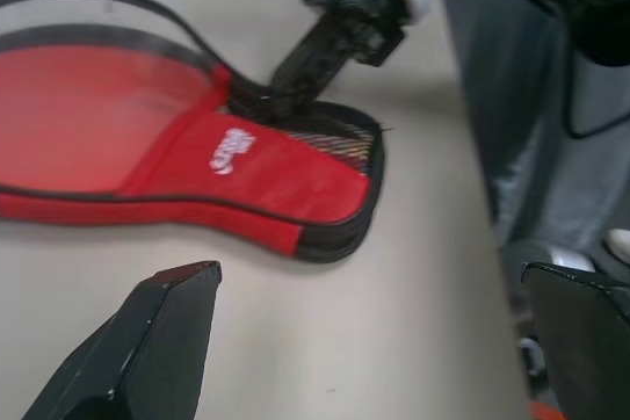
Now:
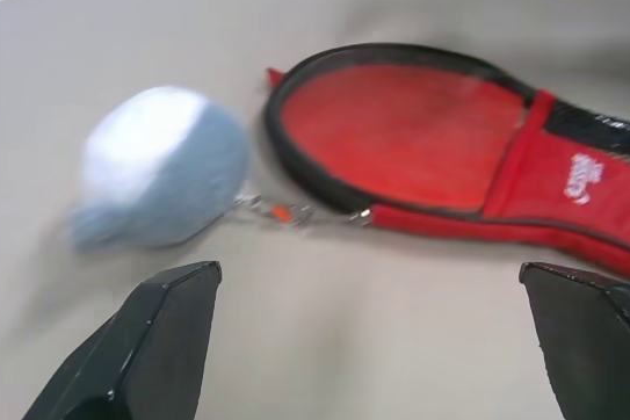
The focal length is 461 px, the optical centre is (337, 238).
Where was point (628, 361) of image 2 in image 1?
on the gripper
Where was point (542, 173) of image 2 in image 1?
[192, 148]
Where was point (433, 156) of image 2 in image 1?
[87, 138]
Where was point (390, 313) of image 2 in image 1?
[4, 308]
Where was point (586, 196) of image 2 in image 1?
[229, 167]
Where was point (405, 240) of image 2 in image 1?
[48, 229]
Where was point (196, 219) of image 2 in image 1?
out of view
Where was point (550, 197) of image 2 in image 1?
[193, 171]
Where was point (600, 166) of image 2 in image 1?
[252, 138]
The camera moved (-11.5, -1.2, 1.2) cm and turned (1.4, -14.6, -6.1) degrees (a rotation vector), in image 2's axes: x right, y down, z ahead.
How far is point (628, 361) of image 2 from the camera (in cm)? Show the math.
Match in image 1: it moves with the camera, so can't triangulate
Estimated depth ≈ 6.9 cm
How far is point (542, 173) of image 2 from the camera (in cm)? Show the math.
Match in image 1: (192, 148)
Lens distortion: small
With the camera's turn undone = (192, 148) rotated by (-1.4, 14.6, 6.1) degrees = (323, 155)
Shift in x = 323 - 542 = -219 px
Pixels from centre = 323 - 337 = -14 px
Depth = (focal length * move right - pixels from centre * move ahead) / shift = (461 * (-11.5) - (-14) * 1.2) / (-219) = (-5301.5 - (-16.8)) / (-219) = -5284.7 / (-219) = 24.1 cm
